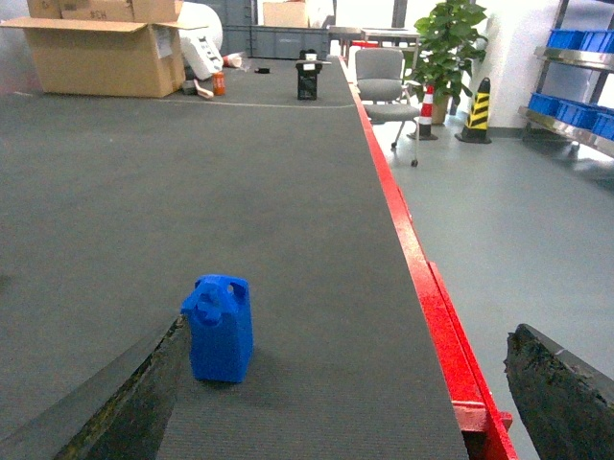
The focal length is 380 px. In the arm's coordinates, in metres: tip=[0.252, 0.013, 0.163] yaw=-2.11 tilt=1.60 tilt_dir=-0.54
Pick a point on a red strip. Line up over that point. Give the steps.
Red strip: pixel (423, 279)
Spot straight below the gripper: below the image
Gap right in the image ≈ 0.132 m
Gap up in the image ≈ 0.333 m
Image right, in the arm's axes = (cos(yaw), sin(yaw)) = (cos(-2.11), sin(-2.11)) = (-0.513, -0.858)
Image up, in the arm's axes = (-sin(yaw), cos(yaw)) = (0.858, -0.513)
Move = gap right × image right + gap up × image up = 0.132 × (-0.513, -0.858) + 0.333 × (0.858, -0.513) = (0.218, -0.284) m
Goal = tip + move = (0.252, 0.013) + (0.218, -0.284) = (0.470, -0.271) m
Length of the move = √(0.218² + (-0.284)²) = 0.358 m
Lined up to begin with (within 0.02 m)? 0.358 ≥ 0.02, so no
